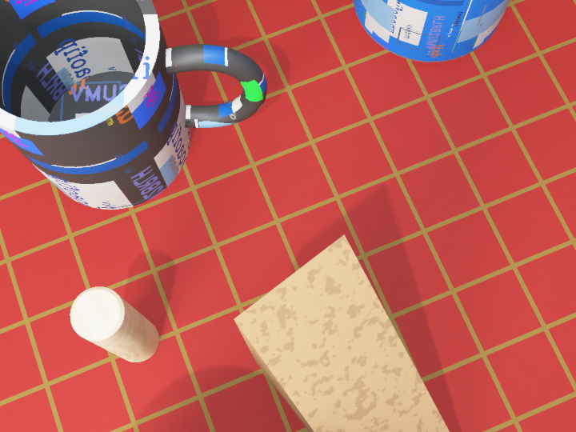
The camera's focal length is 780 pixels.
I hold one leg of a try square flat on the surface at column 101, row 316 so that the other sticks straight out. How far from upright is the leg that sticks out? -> ~0 degrees
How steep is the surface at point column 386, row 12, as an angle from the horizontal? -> ~90 degrees
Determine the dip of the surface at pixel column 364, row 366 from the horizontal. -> ~50 degrees
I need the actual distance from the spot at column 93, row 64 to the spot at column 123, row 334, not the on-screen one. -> ~6 in
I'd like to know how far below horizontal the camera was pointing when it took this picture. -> ~73 degrees
